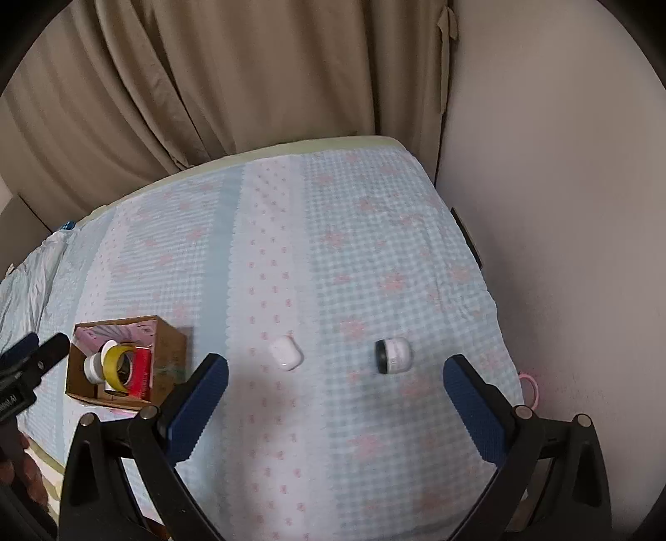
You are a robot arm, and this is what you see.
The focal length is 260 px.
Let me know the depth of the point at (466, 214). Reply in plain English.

The camera sees the point at (466, 214) at a depth of 68.1 centimeters.

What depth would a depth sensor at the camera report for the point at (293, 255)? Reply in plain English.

The estimated depth of the point at (293, 255) from the camera is 49.3 centimeters.

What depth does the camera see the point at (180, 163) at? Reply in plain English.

The depth of the point at (180, 163) is 75.7 centimeters.

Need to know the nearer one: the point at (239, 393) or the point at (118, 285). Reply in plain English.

Looking at the point at (239, 393) and the point at (118, 285), the camera sits closer to the point at (239, 393).

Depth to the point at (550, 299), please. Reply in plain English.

Relative to the camera, the point at (550, 299) sits at a depth of 37.6 centimeters.

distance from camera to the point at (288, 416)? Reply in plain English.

The point at (288, 416) lies at roughly 34.2 centimeters from the camera.

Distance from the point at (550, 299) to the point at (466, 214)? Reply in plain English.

The distance separating the point at (466, 214) and the point at (550, 299) is roughly 39.1 centimeters.

